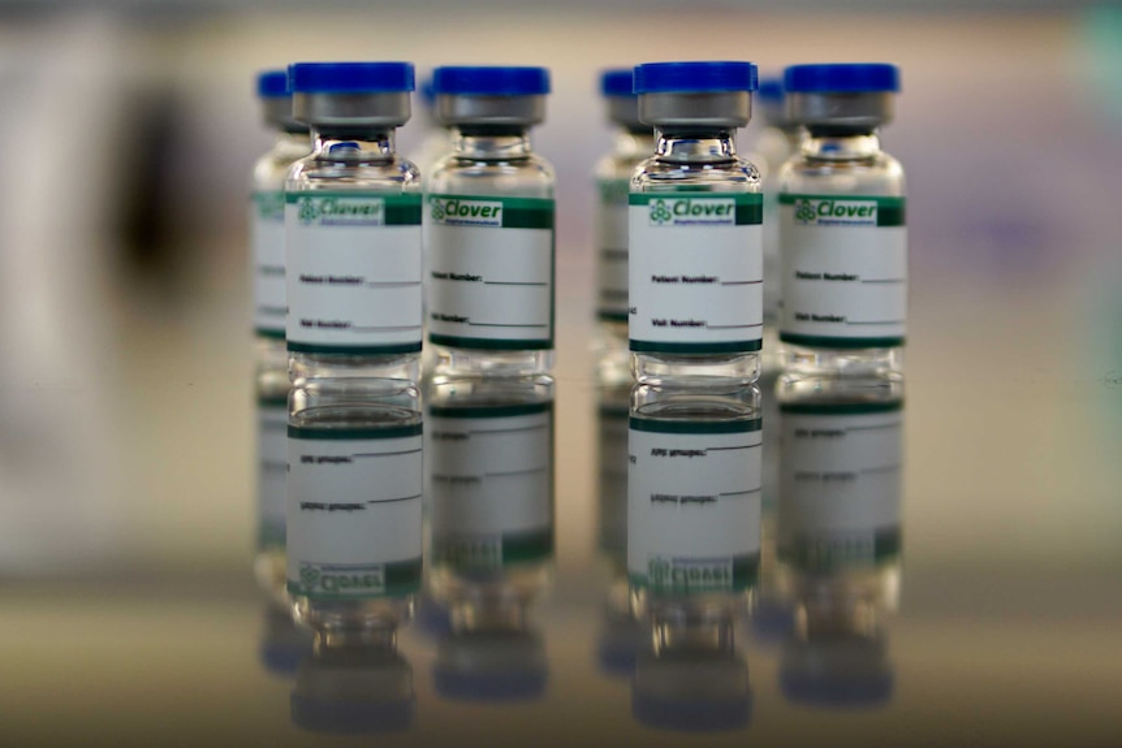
Depth estimate for the blue cap at x=350, y=77, please. [m] about 0.298 m
How far is the spot at pixel x=803, y=202 away from the blue cap at x=350, y=77 in m? about 0.066 m
Can you tell how far the vial base at x=695, y=370 is from the camera in m? about 0.314 m
Please compute the straight-line distance between the clear glass bottle at x=689, y=216 and the vial base at x=695, y=370. [m] about 0.021 m
Given the spot at pixel x=1018, y=622 and the vial shoulder at x=697, y=176, return the one closer to the camera. the spot at pixel x=1018, y=622
depth from camera for the clear glass bottle at x=689, y=216
[m] about 0.304 m
